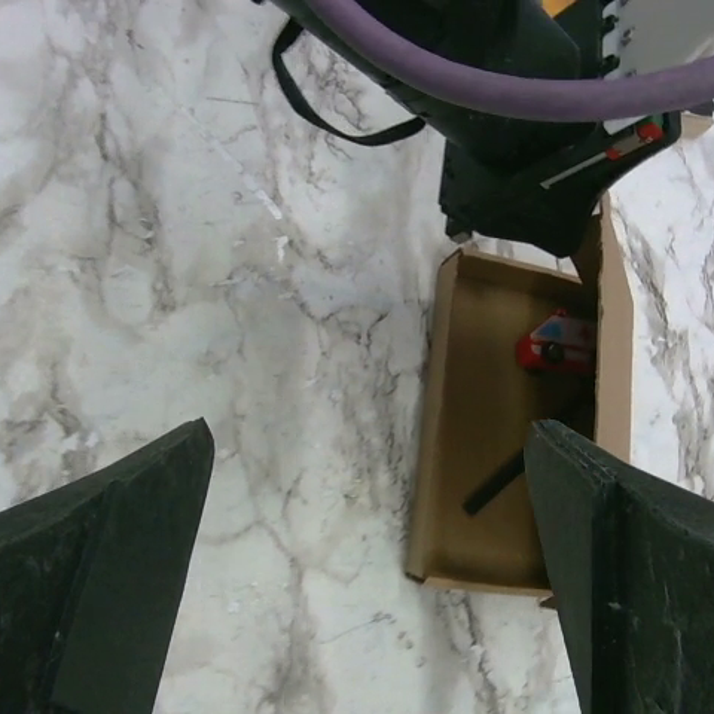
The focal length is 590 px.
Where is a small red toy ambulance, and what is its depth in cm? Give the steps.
Location: (561, 345)
Opposite edges: (554, 371), (559, 310)
Apparent span = √((559 − 554)² + (371 − 310)²) = 61 px
Physical span ≈ 4.2 cm
Depth = focal length × physical span / apparent span = 590 × 4.2 / 61 = 40.6 cm
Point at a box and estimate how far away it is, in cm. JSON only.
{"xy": [482, 400], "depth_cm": 38.2}
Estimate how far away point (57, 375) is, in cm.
30.9
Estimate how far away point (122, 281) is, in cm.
32.9
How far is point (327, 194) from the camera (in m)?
0.379
